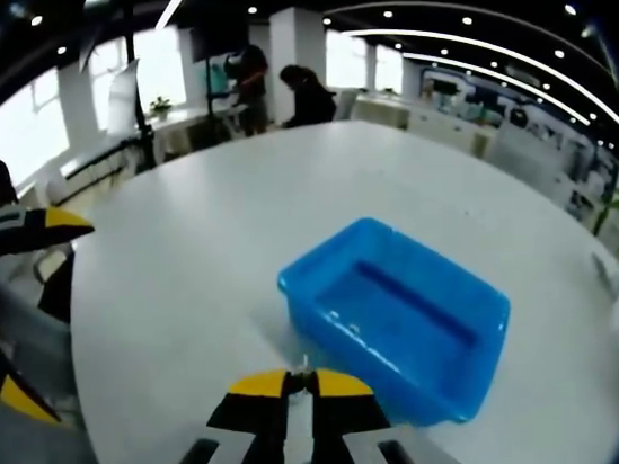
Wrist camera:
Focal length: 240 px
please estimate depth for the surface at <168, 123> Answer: around 1.712 meters
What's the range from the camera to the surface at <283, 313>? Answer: around 0.207 meters
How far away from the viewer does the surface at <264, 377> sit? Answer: around 0.083 meters
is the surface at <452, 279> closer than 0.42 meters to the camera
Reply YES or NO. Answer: YES
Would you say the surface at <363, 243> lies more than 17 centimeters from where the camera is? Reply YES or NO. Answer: YES
